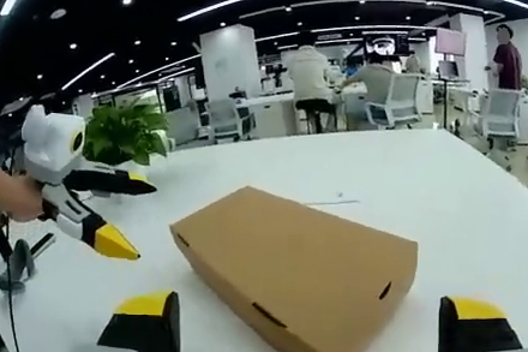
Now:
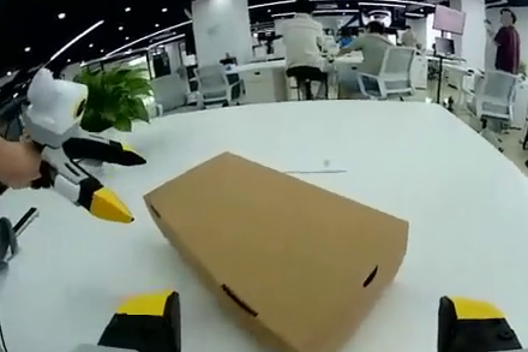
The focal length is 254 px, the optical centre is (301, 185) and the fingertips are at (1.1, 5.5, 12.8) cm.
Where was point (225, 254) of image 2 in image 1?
[254, 276]
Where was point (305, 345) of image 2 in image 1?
out of view
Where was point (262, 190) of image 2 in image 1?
[284, 221]
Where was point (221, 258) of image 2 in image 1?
[251, 281]
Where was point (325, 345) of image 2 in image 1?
out of view
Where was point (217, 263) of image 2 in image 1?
[247, 284]
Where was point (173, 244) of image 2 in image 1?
[198, 271]
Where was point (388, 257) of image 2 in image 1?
[400, 274]
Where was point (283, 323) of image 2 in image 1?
[311, 334]
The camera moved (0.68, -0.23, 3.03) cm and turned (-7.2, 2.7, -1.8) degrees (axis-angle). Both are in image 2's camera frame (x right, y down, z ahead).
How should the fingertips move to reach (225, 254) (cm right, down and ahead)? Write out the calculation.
In image 1: (254, 276)
Lens distortion: too large to triangulate
Depth: about 20.5 cm
Right of the camera: about -6.6 cm
Down from the camera: about 5.9 cm
Offset = (right, down, depth) - fingertips = (-6.6, 5.9, 20.5) - (1.1, 5.5, 12.8) = (-7.7, 0.4, 7.7) cm
Is that point where the fingertips would close? no
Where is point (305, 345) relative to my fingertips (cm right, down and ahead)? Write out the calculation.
In image 1: out of view, so can't triangulate
Depth: about 13.3 cm
Right of the camera: about 0.2 cm
Down from the camera: about 9.8 cm
Offset = (right, down, depth) - fingertips = (0.2, 9.8, 13.3) - (1.1, 5.5, 12.8) = (-0.9, 4.3, 0.5) cm
Is that point where the fingertips would close? no
